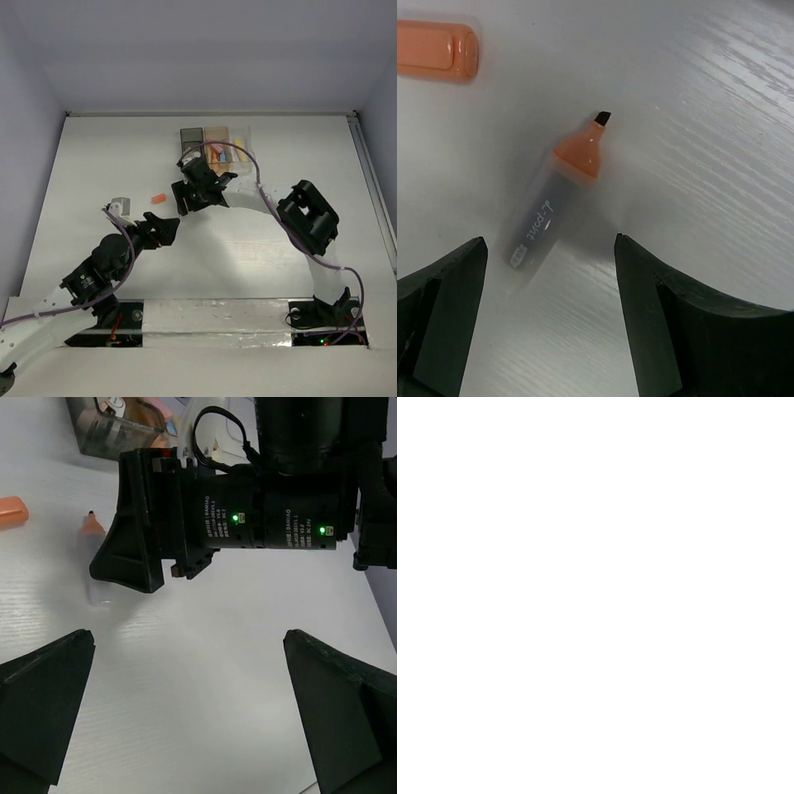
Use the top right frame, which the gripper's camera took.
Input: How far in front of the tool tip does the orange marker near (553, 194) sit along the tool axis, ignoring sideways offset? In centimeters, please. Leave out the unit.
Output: 1.3
